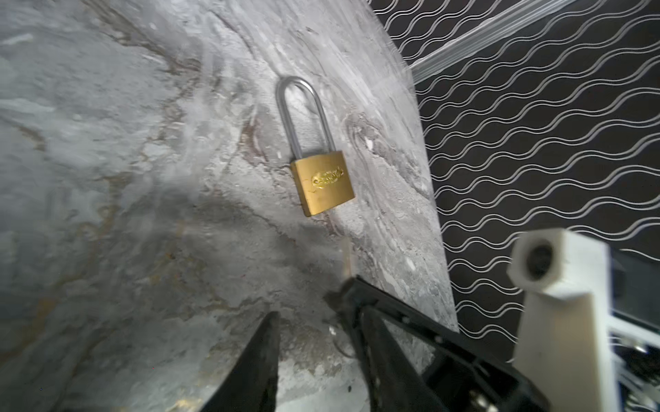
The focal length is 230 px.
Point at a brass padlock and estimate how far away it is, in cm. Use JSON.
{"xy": [321, 179], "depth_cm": 19.8}
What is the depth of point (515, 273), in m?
0.132
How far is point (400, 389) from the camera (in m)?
0.059
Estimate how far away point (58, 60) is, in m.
0.098
